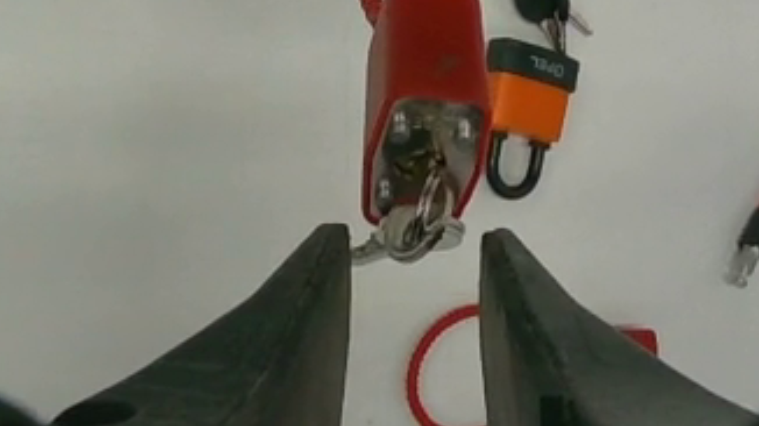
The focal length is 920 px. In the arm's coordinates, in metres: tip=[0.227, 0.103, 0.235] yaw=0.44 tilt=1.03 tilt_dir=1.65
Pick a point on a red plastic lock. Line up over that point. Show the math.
Red plastic lock: pixel (427, 117)
Going straight down, the gripper lands at: (413, 252)
Gap right in the image ≈ -0.003 m
Gap up in the image ≈ 0.021 m
Image right, in the arm's axes = (cos(yaw), sin(yaw)) = (cos(0.44), sin(0.44)) = (0.905, 0.426)
Image up, in the arm's axes = (-sin(yaw), cos(yaw)) = (-0.426, 0.905)
Move = gap right × image right + gap up × image up = -0.003 × (0.905, 0.426) + 0.021 × (-0.426, 0.905) = (-0.012, 0.018) m
Target = tip + move = (0.227, 0.103) + (-0.012, 0.018) = (0.215, 0.121) m
Distance to move = √((-0.012)² + 0.018²) = 0.022 m
Lined up before moving (within 0.02 m)? 0.022 ≥ 0.02, so no
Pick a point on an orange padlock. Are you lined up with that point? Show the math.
Orange padlock: pixel (531, 80)
Going straight down, the gripper lands at: (413, 252)
Gap right in the image ≈ 0.183 m
Gap up in the image ≈ 0.062 m
Image right, in the arm's axes = (cos(yaw), sin(yaw)) = (cos(0.44), sin(0.44)) = (0.905, 0.426)
Image up, in the arm's axes = (-sin(yaw), cos(yaw)) = (-0.426, 0.905)
Move = gap right × image right + gap up × image up = 0.183 × (0.905, 0.426) + 0.062 × (-0.426, 0.905) = (0.139, 0.134) m
Target = tip + move = (0.227, 0.103) + (0.139, 0.134) = (0.366, 0.237) m
Distance to move = √(0.139² + 0.134²) = 0.193 m
Lined up (within 0.02 m)? 0.193 ≥ 0.02, so no
